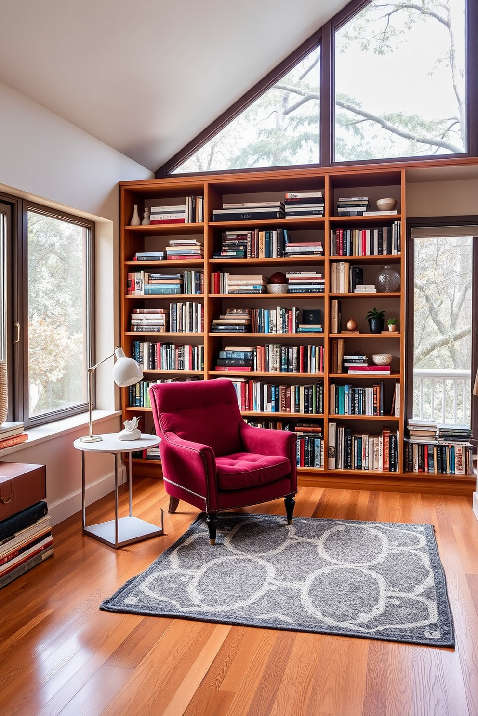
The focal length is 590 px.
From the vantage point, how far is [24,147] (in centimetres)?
345

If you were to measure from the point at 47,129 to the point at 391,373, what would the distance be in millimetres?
2941

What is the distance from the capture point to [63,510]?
383 cm

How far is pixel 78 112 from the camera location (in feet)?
12.8

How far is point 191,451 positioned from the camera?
3.36 metres

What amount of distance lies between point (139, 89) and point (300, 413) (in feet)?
8.65

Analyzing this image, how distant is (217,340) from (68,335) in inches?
48.9

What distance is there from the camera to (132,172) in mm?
4883

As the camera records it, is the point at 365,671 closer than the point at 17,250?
Yes

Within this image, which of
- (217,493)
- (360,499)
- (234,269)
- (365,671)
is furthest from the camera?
(234,269)

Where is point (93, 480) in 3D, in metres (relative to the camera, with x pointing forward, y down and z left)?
(4.27, 0.89, 1.06)

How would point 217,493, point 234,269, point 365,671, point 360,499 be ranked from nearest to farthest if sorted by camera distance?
point 365,671, point 217,493, point 360,499, point 234,269

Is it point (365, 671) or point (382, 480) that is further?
point (382, 480)

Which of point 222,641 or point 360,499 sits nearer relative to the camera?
point 222,641

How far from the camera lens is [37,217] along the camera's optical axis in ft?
12.6

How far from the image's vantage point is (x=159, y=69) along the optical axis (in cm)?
404

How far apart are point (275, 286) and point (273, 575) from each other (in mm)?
2372

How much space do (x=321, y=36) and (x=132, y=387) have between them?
3.20 metres

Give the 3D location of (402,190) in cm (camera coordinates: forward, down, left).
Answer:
(430, -123, -120)

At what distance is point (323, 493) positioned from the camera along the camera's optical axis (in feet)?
14.5

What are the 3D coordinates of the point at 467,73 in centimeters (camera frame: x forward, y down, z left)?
(439, -214, -171)

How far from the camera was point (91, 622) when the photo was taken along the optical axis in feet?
8.15

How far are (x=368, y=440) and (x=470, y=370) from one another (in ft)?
3.33
